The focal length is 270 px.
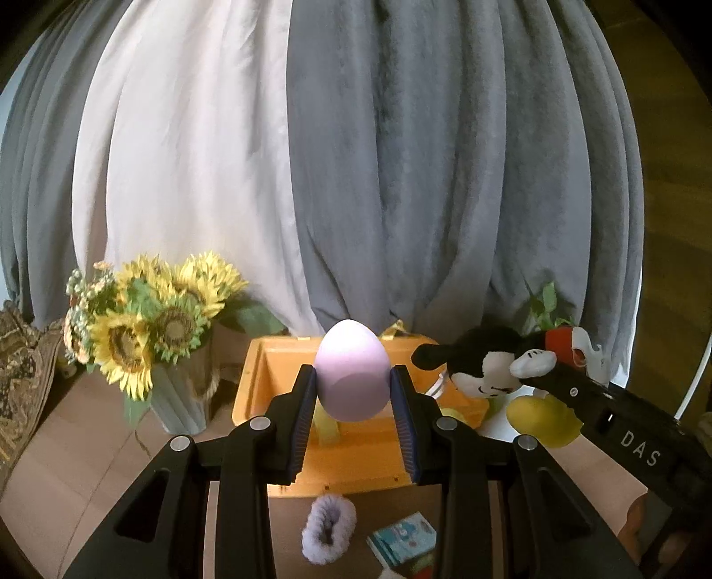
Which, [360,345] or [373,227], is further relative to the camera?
[373,227]

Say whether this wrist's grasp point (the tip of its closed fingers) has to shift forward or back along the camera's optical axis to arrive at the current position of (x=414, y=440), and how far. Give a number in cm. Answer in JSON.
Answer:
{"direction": "back", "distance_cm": 5.9}

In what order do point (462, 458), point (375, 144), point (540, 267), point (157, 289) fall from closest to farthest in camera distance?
point (462, 458)
point (157, 289)
point (375, 144)
point (540, 267)

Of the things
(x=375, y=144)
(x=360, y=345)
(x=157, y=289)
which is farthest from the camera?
(x=375, y=144)

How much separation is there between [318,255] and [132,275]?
0.305m

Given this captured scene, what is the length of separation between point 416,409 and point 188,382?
0.314 metres

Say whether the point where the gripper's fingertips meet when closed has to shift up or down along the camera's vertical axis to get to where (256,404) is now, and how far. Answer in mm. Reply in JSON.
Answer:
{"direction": "down", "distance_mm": 78}

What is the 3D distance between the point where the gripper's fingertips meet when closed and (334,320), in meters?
0.395

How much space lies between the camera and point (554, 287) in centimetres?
37.6

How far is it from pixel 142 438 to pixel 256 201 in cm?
41.2

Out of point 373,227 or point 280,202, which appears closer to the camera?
point 373,227

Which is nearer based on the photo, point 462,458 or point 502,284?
point 462,458

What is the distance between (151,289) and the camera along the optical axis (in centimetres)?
24.3

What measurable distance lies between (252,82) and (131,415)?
461 mm

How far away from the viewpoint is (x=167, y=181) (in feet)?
1.063

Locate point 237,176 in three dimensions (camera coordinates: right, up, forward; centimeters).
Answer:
(-16.1, 17.6, 33.1)

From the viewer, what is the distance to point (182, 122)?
29.8cm

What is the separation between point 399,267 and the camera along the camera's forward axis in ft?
1.389

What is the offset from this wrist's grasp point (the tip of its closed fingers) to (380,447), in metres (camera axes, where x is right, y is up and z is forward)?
(0.031, -0.126, 0.144)

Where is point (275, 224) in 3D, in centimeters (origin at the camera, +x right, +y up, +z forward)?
(-12.1, 12.3, 40.5)

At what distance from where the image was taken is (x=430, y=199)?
39.5cm

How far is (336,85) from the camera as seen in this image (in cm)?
29.9

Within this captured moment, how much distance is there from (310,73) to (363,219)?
0.852 feet

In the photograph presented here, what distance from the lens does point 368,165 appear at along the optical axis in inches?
13.25

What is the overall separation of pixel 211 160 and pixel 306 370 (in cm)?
38.3

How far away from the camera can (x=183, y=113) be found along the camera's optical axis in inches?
11.47

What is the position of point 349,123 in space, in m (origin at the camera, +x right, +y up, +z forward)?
(-0.005, 0.243, 0.315)
